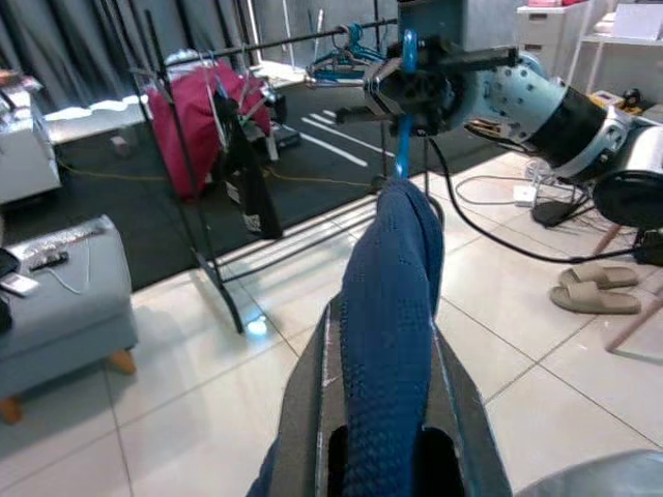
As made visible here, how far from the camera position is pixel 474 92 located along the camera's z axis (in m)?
0.309

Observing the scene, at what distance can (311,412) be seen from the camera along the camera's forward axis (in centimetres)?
6.9

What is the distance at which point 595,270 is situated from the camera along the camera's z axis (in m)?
1.398

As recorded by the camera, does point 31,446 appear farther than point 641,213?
Yes

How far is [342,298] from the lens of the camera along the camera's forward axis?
8.7 centimetres

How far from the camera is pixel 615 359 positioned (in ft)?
3.860

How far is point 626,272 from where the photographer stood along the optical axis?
4.571 feet

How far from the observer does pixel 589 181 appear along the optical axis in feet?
1.219

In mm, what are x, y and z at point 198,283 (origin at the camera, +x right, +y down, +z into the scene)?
(-548, 143, 1647)

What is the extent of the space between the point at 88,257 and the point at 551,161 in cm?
128.7

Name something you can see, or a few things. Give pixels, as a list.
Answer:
- red garment (193, 120)
- black clothes rail (190, 229)

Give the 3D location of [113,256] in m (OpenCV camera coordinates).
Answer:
(-0.681, 0.029, 1.266)

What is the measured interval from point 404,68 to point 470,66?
42 mm

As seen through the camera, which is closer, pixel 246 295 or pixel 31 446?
pixel 31 446

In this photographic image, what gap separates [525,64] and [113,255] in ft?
4.168

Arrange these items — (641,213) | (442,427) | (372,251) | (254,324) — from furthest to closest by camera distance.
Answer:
(254,324), (641,213), (372,251), (442,427)

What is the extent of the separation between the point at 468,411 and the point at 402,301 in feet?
0.071

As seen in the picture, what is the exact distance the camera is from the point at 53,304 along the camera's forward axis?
106.9cm
